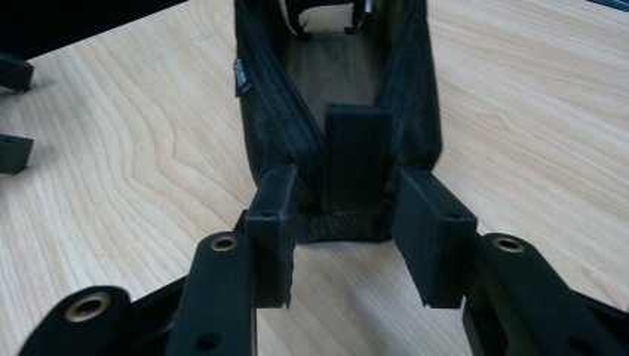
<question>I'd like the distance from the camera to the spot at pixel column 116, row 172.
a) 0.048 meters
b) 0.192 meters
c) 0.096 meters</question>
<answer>b</answer>
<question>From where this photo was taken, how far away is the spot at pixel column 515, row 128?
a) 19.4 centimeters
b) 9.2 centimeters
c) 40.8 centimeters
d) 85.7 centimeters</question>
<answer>a</answer>
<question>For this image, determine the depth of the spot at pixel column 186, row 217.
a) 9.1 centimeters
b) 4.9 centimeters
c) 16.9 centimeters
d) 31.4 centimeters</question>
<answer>c</answer>
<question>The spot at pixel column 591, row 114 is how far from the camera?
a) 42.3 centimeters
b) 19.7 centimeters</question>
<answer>b</answer>
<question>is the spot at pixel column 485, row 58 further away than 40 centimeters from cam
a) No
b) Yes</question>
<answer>a</answer>
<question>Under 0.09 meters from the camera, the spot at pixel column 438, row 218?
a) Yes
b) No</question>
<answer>a</answer>
